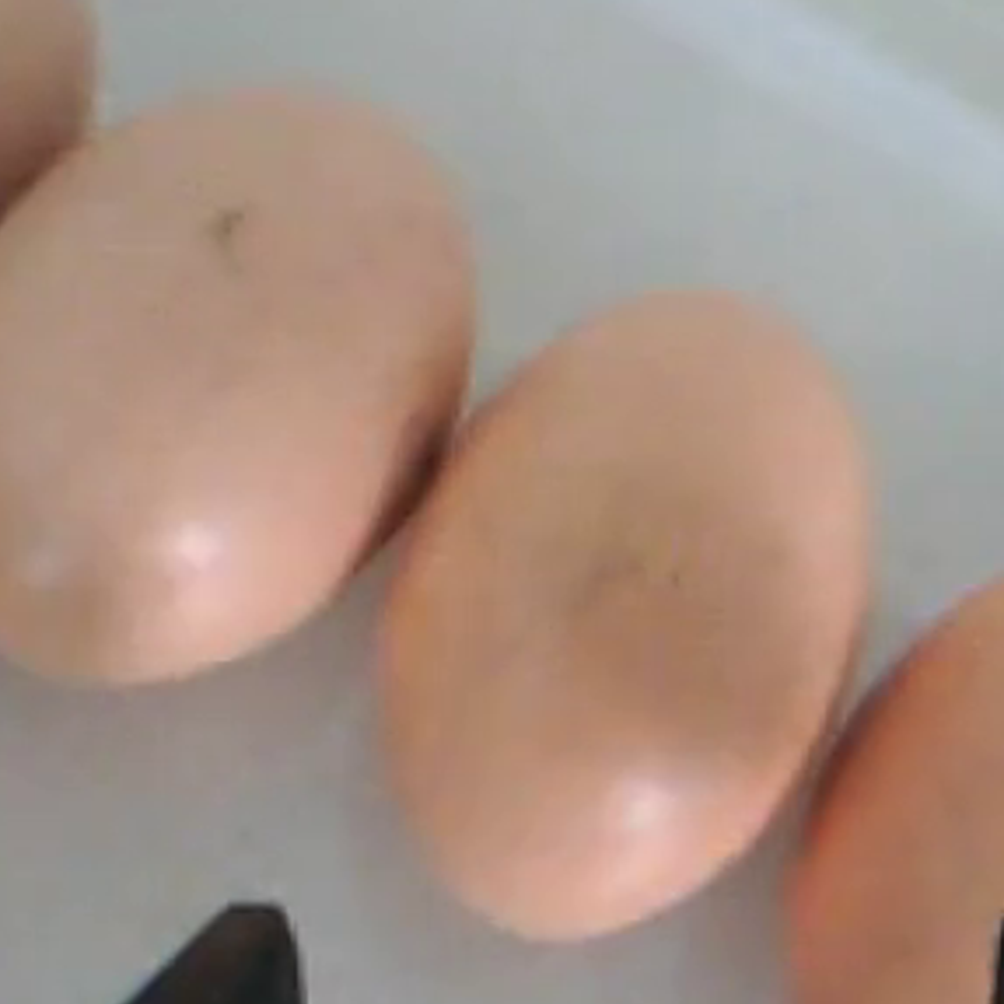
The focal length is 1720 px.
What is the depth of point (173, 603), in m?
0.14
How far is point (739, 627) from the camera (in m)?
0.14
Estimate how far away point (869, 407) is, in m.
0.20
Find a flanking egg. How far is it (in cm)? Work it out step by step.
Pixel: (190, 376)
Edge pixels: (7, 214), (373, 543)
Size in pixels = sqrt((373 - 7)^2 + (543 - 214)^2) = 492 px
Physical size: about 4.0 cm
Depth = focal length * physical size / size in pixels = 1720 * 4.0 / 492 = 14.0 cm
